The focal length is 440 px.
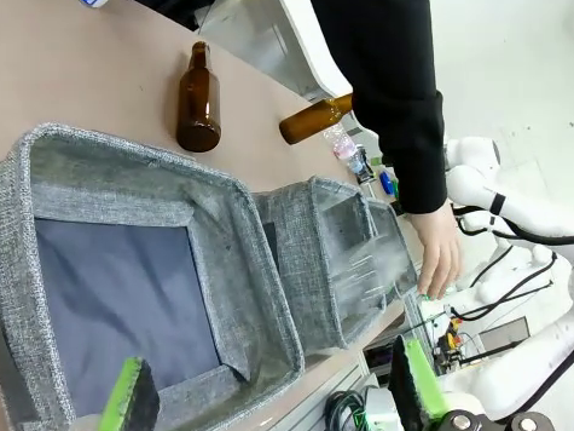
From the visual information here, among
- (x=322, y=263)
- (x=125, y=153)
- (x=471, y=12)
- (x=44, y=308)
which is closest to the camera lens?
(x=44, y=308)

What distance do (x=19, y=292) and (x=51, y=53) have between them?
0.279 meters

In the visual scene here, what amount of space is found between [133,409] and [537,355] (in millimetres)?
974

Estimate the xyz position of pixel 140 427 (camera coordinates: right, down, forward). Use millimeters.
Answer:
(-40, 59, 107)

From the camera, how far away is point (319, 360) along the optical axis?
60.6cm

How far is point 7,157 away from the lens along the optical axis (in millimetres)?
238

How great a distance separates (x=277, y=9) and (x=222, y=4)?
1.045m

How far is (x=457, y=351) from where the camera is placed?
2238 millimetres

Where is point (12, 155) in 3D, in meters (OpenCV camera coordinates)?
(-0.168, -0.039, 0.232)

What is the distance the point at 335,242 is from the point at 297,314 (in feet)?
0.933

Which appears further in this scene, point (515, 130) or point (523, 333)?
point (515, 130)

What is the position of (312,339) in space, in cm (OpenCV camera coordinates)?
(3.2, 15.0, 52.0)

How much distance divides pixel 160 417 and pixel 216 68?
56.0cm

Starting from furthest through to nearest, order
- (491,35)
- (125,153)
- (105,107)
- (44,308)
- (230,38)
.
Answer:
(491,35), (230,38), (105,107), (125,153), (44,308)

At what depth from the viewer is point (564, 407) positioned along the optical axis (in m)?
2.823

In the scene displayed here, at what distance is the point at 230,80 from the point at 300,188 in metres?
0.310

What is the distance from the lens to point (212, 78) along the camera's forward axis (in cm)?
56.4

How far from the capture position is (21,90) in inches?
13.09

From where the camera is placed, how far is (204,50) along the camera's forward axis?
603 mm

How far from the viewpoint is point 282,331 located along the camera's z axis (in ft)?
1.469

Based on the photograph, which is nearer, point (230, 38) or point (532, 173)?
point (230, 38)

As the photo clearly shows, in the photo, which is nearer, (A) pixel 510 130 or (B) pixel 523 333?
(B) pixel 523 333

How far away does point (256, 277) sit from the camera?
466mm
